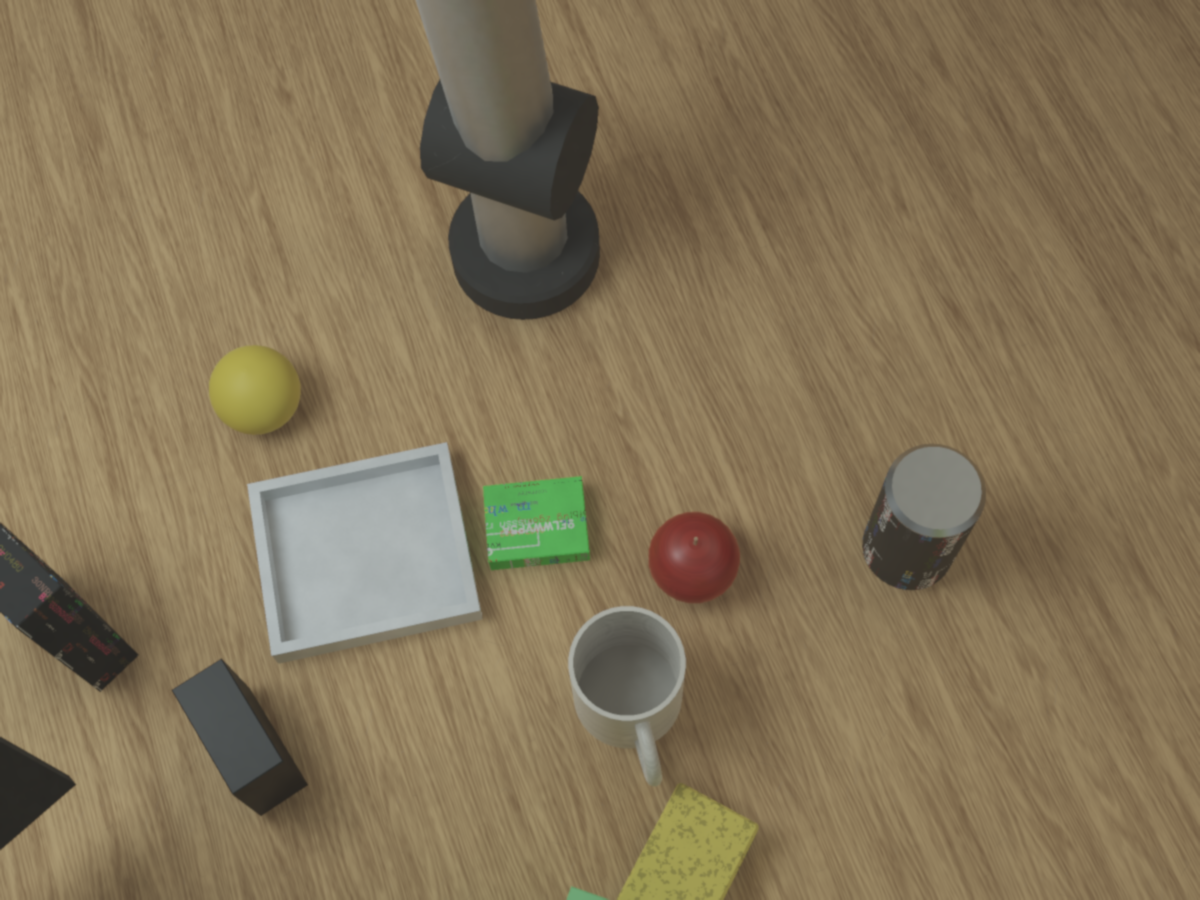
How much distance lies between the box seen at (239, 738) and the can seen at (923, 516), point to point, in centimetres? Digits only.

46.5

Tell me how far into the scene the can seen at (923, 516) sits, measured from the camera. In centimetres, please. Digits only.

100.9

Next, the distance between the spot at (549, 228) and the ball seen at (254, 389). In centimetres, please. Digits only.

24.4

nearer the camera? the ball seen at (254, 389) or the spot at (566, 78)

ball seen at (254, 389)

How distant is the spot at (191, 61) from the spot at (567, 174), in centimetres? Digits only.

42.7

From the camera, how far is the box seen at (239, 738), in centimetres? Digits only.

100.3

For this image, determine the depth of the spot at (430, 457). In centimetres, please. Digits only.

114.5

